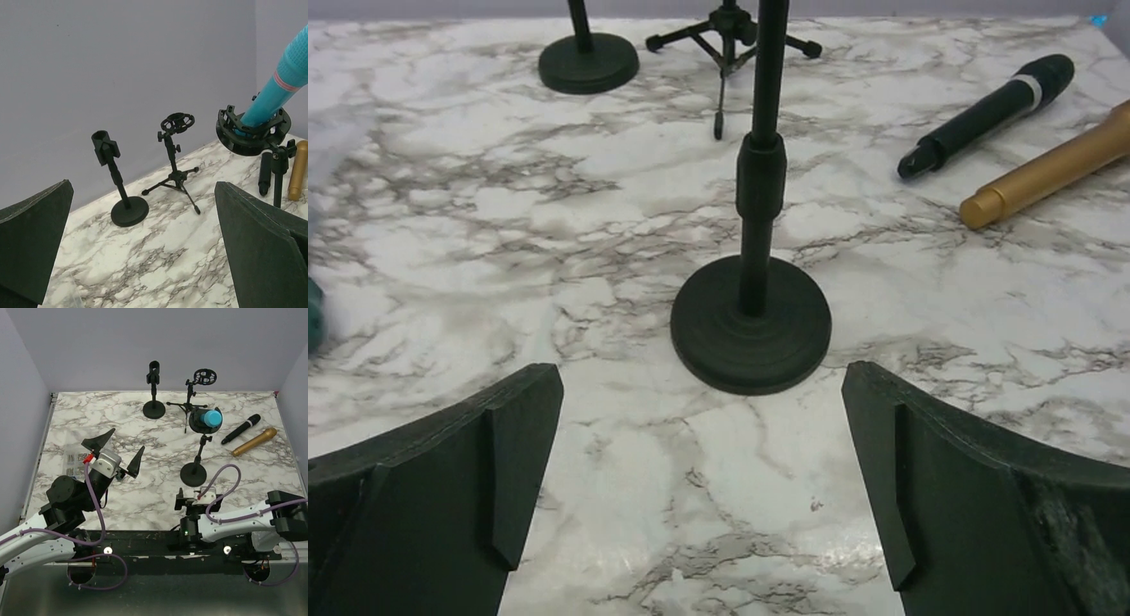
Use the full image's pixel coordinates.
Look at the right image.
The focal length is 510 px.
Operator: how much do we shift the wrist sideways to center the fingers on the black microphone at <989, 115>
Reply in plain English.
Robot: The off-center distance of the black microphone at <989, 115> from the gripper centerline is 250 millimeters to the right.
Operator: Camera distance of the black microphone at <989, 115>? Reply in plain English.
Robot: Along the camera's viewing axis, the black microphone at <989, 115> is 452 millimeters out.
